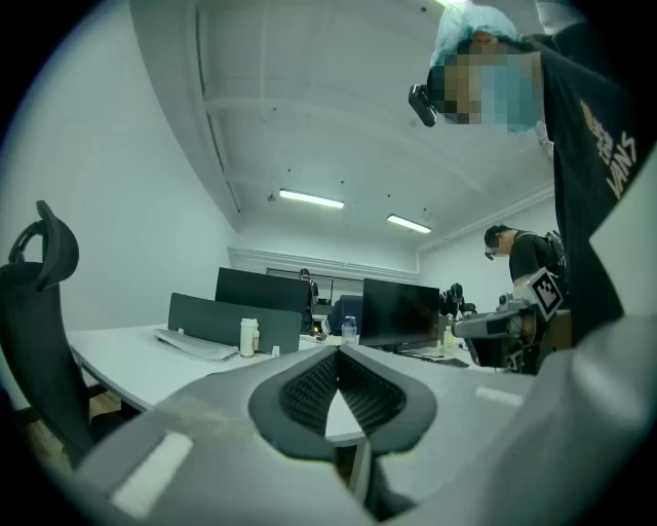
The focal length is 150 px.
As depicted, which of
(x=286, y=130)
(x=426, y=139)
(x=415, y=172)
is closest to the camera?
(x=426, y=139)

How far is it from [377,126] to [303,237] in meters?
2.762

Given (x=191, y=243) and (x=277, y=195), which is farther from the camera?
(x=277, y=195)

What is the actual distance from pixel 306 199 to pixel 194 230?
6.174 ft

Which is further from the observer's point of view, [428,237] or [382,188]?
[428,237]

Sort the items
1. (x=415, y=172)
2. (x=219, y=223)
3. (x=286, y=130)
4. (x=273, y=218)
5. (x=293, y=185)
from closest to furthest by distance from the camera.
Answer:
(x=286, y=130), (x=415, y=172), (x=219, y=223), (x=293, y=185), (x=273, y=218)

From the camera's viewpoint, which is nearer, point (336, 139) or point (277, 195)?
point (336, 139)

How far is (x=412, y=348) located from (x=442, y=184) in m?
3.056

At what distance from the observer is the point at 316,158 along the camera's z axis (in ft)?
7.844

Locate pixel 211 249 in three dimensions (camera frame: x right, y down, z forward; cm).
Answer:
(-218.7, -30.7, 242.6)

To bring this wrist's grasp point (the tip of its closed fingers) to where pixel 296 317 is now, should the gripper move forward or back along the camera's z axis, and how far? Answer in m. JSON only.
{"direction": "forward", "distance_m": 0.712}

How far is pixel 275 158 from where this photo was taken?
2407 millimetres

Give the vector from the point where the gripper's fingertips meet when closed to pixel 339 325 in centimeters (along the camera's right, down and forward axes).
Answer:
(7.3, 54.2, 138.4)

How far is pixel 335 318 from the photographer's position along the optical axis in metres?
1.508

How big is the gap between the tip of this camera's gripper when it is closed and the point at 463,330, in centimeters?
20.7

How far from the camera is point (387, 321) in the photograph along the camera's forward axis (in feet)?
2.569

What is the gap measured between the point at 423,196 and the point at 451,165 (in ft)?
3.139

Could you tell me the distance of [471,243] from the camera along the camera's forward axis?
2592mm

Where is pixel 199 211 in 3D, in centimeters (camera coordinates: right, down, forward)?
(-204.0, -85.1, 190.5)

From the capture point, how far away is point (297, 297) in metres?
1.008

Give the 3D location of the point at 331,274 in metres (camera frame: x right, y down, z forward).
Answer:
(-0.003, 0.215, 3.670)

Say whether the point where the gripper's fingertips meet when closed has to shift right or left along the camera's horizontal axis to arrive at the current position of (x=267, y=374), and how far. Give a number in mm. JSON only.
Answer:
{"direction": "left", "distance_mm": 39}

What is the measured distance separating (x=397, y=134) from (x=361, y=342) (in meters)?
2.597

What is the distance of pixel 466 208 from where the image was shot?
8.934ft

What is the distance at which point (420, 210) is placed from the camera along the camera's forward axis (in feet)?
10.388

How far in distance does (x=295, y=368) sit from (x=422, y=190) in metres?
3.544

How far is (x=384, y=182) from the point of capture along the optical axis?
268.9 centimetres
